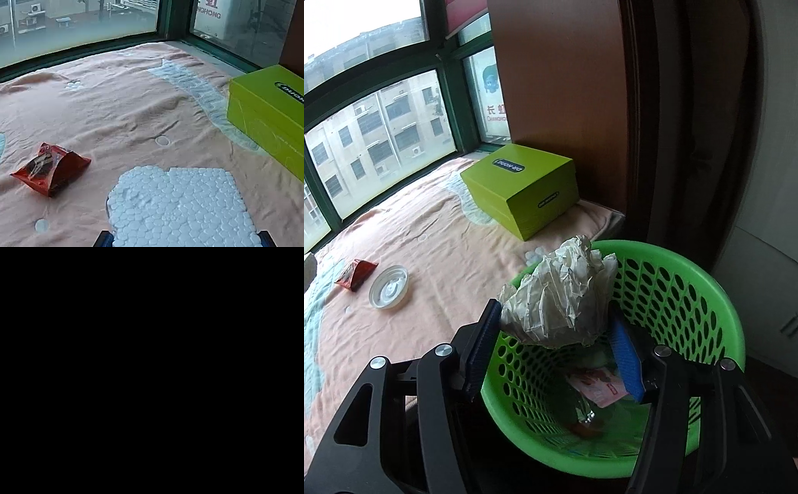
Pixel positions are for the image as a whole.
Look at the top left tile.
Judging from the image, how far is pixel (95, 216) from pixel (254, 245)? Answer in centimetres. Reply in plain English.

Around 26.7 cm.

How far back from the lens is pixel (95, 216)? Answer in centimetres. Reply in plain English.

About 32.6 cm from the camera.

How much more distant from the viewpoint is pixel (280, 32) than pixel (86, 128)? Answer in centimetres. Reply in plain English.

Estimated 64.2 cm.

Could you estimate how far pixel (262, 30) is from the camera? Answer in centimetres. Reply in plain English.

It's roughly 110.9 cm from the lens.

